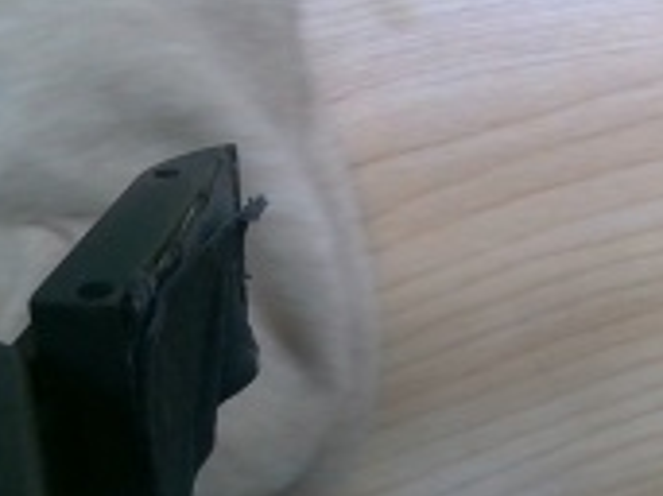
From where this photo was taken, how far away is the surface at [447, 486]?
roughly 16.8 centimeters
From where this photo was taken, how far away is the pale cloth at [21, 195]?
roughly 15.6 centimeters
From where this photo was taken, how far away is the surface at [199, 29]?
roughly 15.9 centimeters
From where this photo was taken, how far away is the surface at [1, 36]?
roughly 15.3 centimeters
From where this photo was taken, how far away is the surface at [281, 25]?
roughly 16.1 centimeters
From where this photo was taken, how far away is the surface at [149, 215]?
roughly 8.9 centimeters
